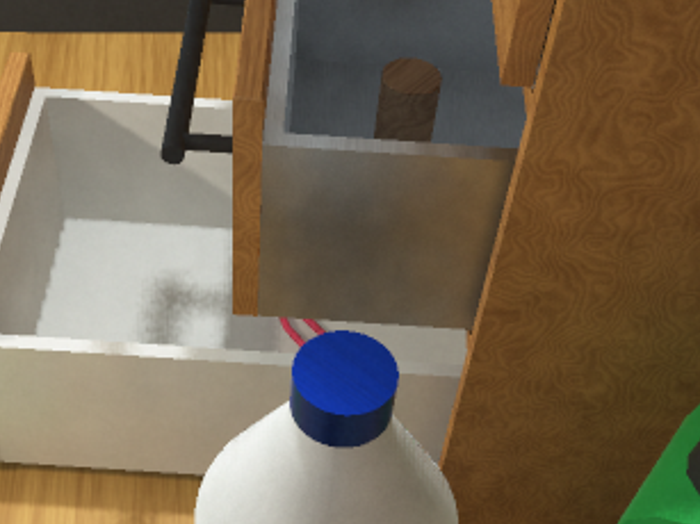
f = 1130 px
What depth does the camera see the point at [169, 290] at? [m] Answer: 0.725 m.
From the camera's point of view, which is nearer: the point at [420, 30] or the point at [217, 142]? Answer: The point at [217, 142].
What is the depth value of the cylinder at [407, 101]? [m] Answer: 0.566 m.
Of the point at [87, 440] and the point at [498, 358], which has the smaller depth? Answer: The point at [498, 358].
I want to know how far the point at [402, 406] is from the camera. [m] Answer: 0.584 m.
